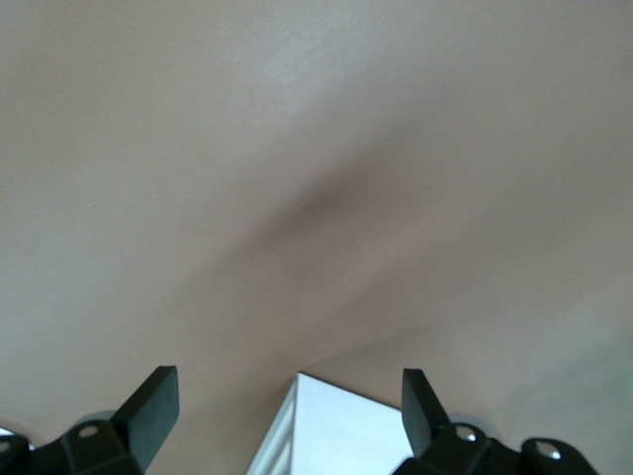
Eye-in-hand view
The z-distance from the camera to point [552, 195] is 17.0 in.
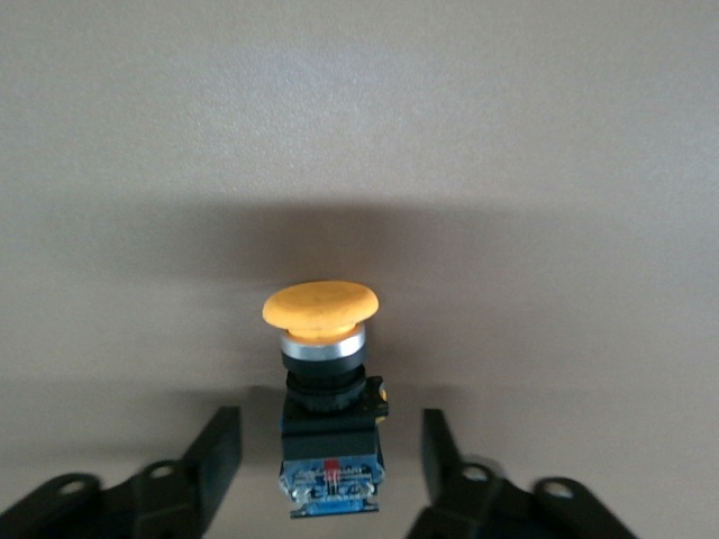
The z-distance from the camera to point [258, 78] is 5.9 in.
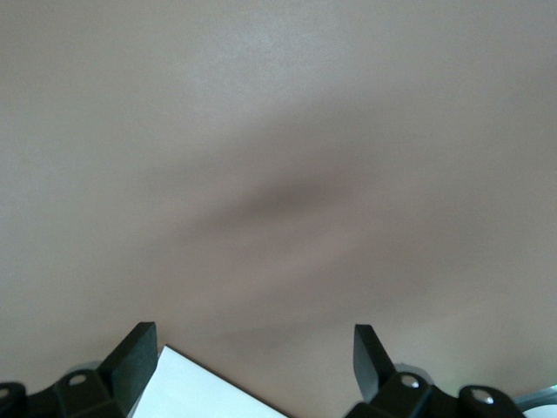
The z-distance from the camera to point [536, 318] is 19.1 in.
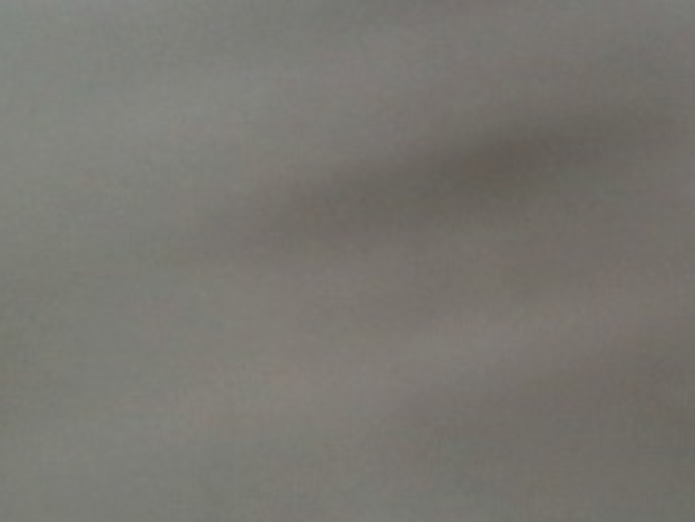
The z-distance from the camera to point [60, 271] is 17.6 in.
